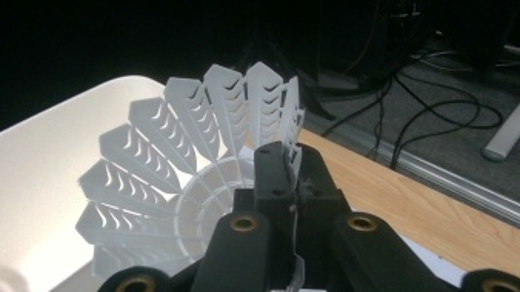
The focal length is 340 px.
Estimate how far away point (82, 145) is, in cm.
35.4
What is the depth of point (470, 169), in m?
1.201
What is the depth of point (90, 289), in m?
0.203
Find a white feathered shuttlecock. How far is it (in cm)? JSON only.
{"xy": [173, 168], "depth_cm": 16.2}
